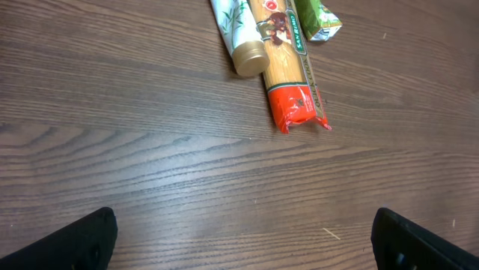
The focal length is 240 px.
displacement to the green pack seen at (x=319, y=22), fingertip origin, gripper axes Right: 0.127 metres; up: 0.065 metres; forward: 0.358 metres
